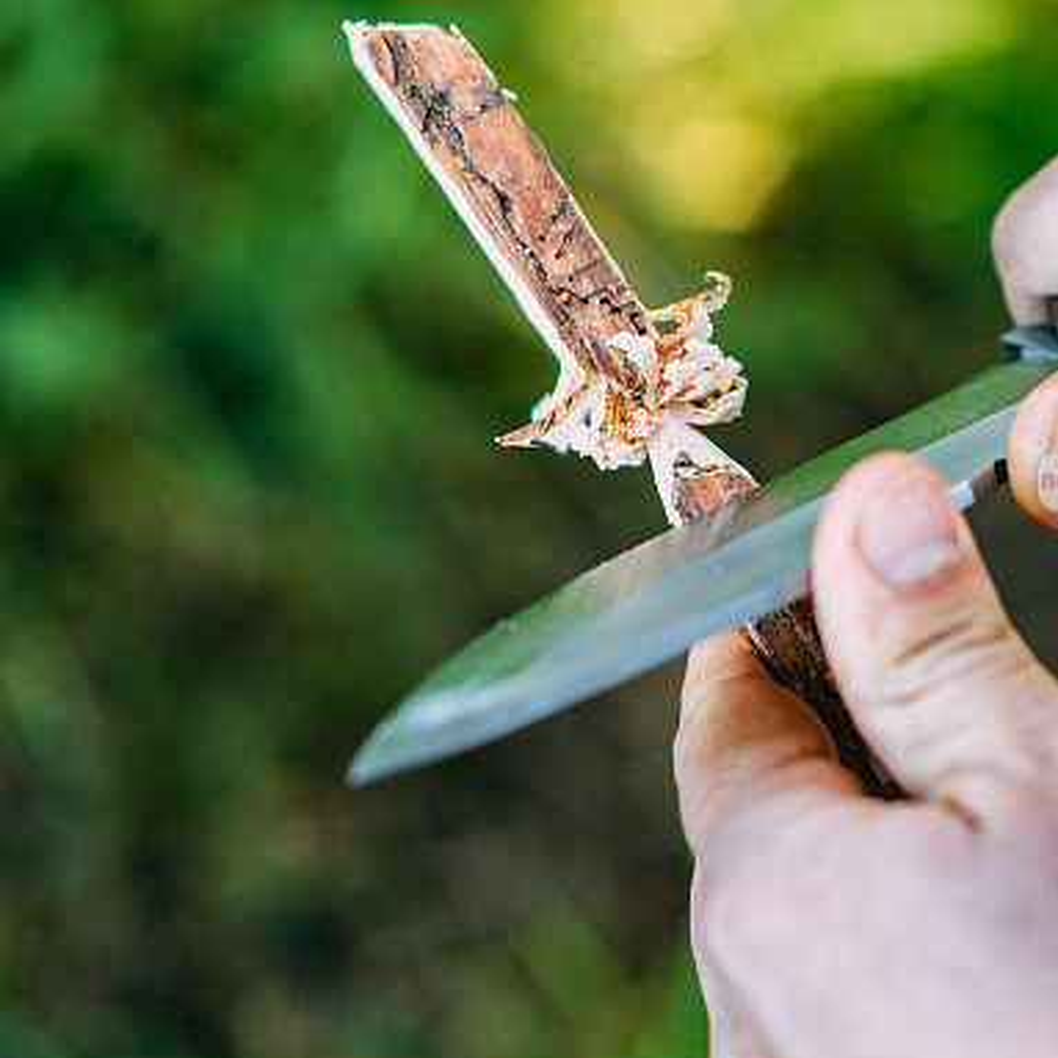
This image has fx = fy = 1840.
What's the as-the-crow-flies distance from the wooden stick at column 589, row 321 to the knife at column 747, row 545?
[1] 7 cm [2] 5 cm
Answer: [2] 5 cm
From the camera, how far is the knife at column 747, row 545?
[1] 57 cm [2] 27 cm
Answer: [2] 27 cm
Depth of the wooden stick at column 589, row 321 from the viewer?
[1] 50 cm [2] 29 cm
Answer: [2] 29 cm
What's the camera depth reading for point column 984, row 888?
[1] 39 cm [2] 26 cm
Answer: [2] 26 cm
